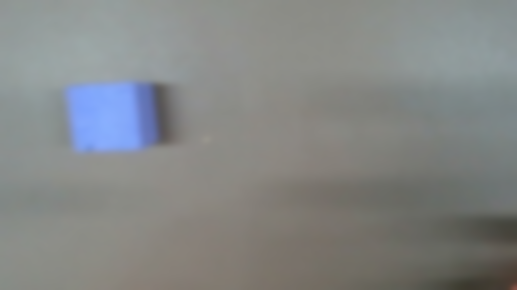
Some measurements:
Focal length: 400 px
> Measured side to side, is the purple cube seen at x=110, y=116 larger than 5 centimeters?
Yes
